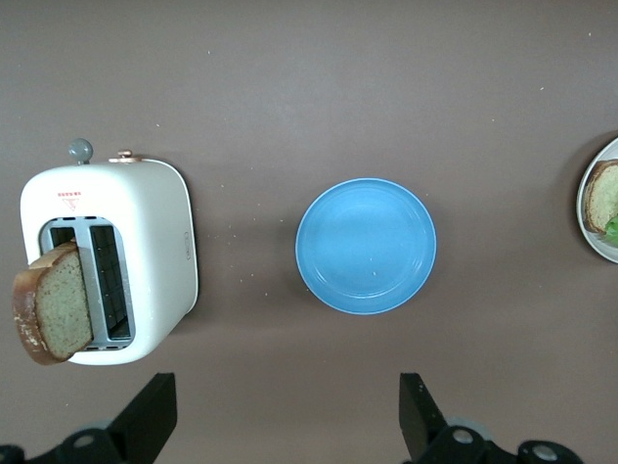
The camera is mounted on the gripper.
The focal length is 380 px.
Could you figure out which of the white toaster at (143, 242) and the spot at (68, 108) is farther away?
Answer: the spot at (68, 108)
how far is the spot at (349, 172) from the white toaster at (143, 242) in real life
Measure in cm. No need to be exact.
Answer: approx. 29 centimeters
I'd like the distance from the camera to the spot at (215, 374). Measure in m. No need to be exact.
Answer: approx. 0.60 meters
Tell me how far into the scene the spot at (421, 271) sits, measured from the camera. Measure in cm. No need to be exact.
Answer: approx. 55 centimeters
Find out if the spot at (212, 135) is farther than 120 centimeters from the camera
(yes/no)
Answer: no
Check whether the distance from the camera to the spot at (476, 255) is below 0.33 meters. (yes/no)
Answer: no
